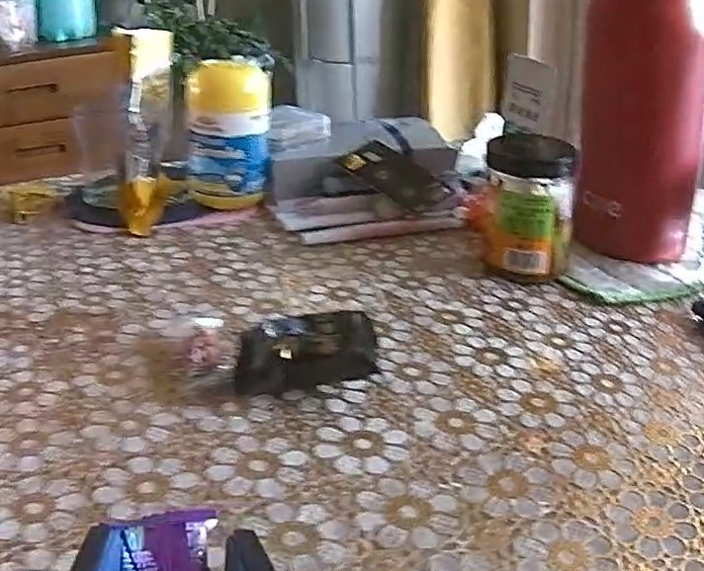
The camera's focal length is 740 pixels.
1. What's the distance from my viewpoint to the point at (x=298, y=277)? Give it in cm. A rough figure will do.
47
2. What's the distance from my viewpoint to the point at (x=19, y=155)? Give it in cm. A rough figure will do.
154
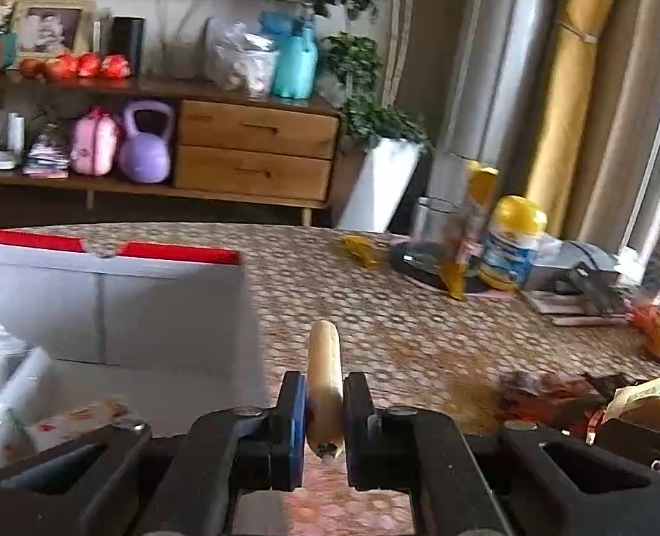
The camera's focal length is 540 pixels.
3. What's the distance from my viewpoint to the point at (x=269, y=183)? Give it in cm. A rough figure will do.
172
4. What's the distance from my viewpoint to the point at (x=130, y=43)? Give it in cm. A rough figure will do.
166
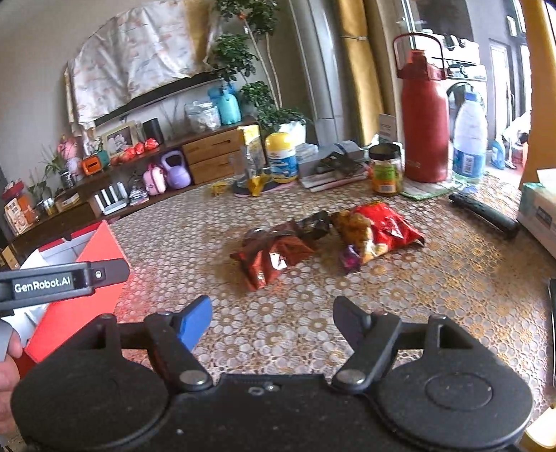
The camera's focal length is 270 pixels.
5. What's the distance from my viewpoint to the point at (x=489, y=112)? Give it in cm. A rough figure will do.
146
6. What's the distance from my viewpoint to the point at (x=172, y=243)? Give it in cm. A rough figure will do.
48
